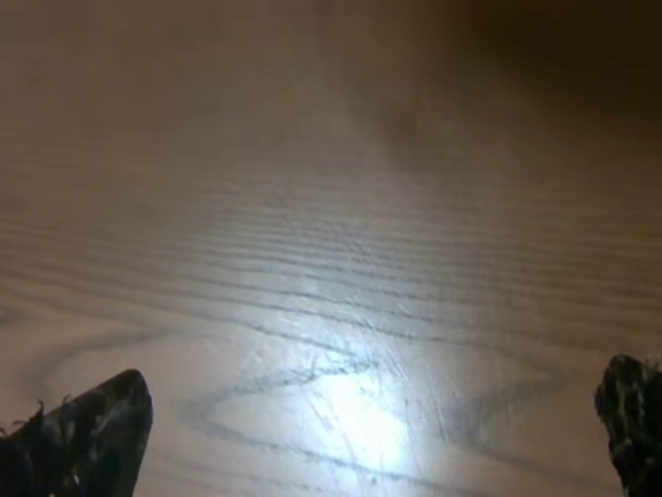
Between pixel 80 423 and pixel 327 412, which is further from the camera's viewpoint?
pixel 327 412

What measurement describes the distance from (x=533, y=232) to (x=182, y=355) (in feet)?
0.606

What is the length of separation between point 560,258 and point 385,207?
0.081 metres

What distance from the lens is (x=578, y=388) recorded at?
0.200 meters

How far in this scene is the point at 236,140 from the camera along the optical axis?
211 mm

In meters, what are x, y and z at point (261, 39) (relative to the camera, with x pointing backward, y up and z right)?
(-0.199, 0.092, -0.030)

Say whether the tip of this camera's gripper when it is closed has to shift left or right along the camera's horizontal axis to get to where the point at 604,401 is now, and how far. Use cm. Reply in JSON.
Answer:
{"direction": "right", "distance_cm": 5.1}

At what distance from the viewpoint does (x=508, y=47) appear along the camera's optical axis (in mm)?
179

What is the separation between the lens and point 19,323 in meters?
0.258

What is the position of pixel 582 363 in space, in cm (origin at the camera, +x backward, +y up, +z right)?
(-19.8, -5.3, 11.6)

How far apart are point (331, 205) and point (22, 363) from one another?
0.659 feet

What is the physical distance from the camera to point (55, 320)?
0.828 ft

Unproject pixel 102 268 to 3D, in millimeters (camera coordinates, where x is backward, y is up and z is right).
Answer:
(-240, -10, -118)

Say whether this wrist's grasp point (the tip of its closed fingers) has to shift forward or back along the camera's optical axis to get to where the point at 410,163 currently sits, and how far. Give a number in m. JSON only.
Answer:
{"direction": "forward", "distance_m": 0.102}

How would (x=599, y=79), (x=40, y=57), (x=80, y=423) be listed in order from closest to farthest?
(x=80, y=423)
(x=599, y=79)
(x=40, y=57)

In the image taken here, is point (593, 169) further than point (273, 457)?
No

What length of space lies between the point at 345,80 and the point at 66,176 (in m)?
0.148

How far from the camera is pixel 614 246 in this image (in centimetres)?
18.5

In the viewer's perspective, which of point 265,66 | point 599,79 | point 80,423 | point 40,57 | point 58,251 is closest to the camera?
point 80,423

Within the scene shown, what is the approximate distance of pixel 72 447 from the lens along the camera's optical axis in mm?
74

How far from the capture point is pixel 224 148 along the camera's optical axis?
213 millimetres

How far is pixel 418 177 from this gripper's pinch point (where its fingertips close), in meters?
0.126

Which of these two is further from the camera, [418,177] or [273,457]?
[273,457]

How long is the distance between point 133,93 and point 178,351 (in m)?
0.130

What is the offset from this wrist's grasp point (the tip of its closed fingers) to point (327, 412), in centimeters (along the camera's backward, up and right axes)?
(-13.5, -4.9, -0.8)

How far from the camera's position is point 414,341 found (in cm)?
21.3

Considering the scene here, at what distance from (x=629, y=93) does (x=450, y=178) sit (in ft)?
0.260
